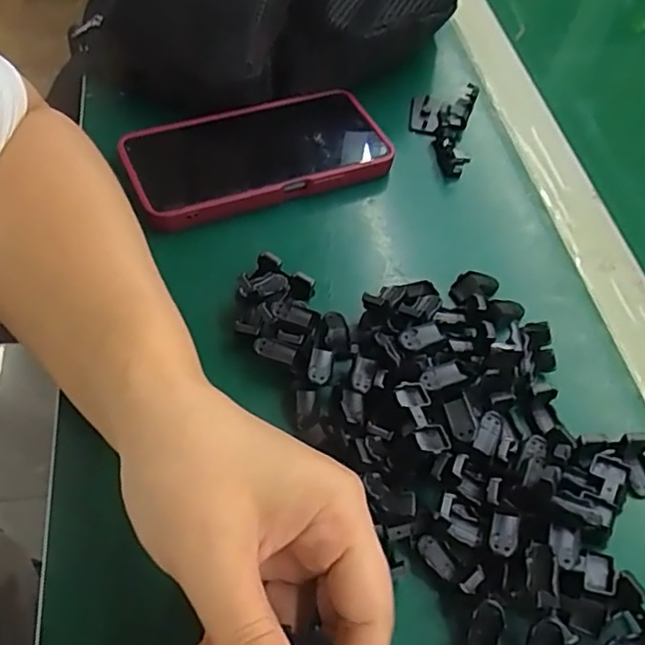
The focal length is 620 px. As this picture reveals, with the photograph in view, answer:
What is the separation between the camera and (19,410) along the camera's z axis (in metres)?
1.04

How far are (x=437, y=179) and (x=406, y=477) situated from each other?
0.23 m

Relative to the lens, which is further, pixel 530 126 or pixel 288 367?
pixel 530 126

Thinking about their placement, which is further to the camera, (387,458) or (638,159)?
(638,159)

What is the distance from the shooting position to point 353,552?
0.19m

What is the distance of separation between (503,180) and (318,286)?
6.45 inches

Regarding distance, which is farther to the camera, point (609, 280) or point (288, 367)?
point (609, 280)

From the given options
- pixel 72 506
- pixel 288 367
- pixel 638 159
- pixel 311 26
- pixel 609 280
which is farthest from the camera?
pixel 638 159

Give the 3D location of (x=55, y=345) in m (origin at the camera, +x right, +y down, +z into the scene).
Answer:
(-0.111, 0.010, 0.251)

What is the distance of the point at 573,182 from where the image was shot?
43.4 centimetres

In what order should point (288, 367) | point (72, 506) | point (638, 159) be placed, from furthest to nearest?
point (638, 159) > point (288, 367) > point (72, 506)

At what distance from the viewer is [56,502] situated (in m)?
0.26

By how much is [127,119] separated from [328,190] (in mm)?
164

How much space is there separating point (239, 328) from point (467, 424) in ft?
0.40

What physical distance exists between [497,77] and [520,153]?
0.357 feet

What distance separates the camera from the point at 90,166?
0.30 meters

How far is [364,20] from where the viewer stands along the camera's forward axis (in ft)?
1.39

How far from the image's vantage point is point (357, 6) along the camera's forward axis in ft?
1.40

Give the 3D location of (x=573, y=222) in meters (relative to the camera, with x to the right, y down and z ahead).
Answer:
(0.161, -0.063, 0.410)

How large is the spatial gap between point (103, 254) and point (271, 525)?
0.14 metres

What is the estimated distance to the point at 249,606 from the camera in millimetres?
171

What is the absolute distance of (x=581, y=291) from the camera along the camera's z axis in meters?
0.36

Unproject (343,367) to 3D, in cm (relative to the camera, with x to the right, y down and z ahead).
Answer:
(1.1, 2.5, 33.1)
